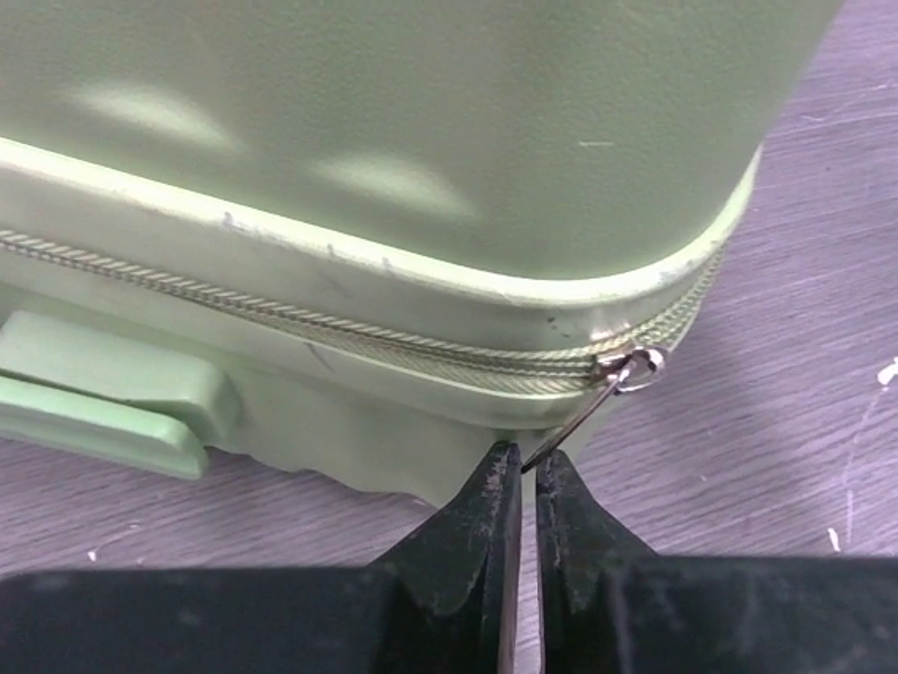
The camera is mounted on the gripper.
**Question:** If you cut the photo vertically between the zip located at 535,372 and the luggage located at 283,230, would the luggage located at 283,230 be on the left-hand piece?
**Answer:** yes

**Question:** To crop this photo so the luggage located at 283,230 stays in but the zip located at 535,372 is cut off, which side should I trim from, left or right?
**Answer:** right

